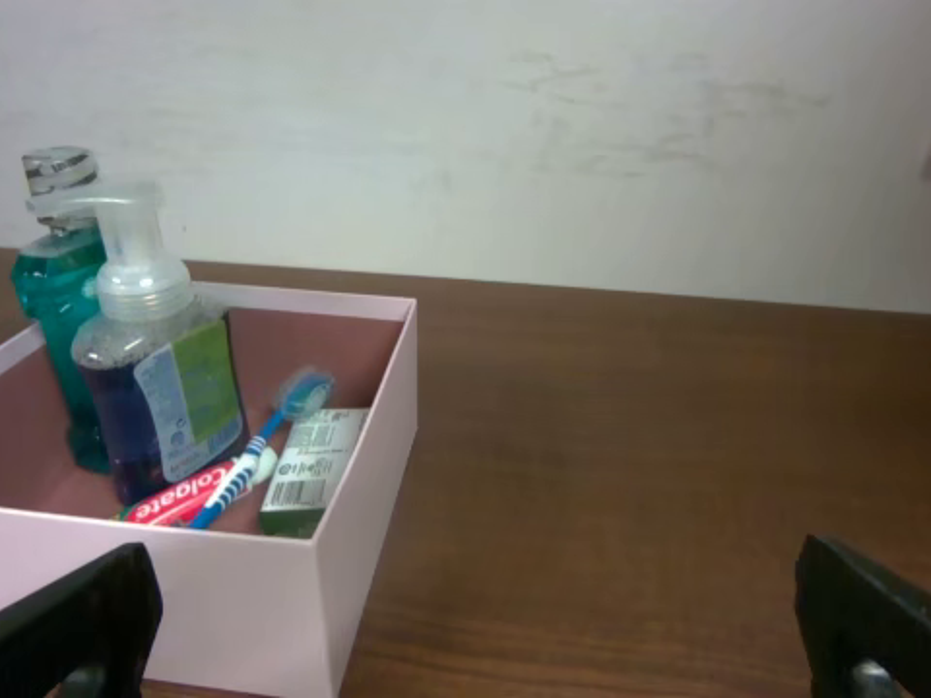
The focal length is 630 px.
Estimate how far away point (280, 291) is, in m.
0.373
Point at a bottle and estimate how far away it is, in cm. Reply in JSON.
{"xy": [152, 355], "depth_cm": 30.1}
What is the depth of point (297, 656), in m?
0.237
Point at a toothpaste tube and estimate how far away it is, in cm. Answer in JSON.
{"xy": [169, 507], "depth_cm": 32.0}
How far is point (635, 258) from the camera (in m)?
0.607
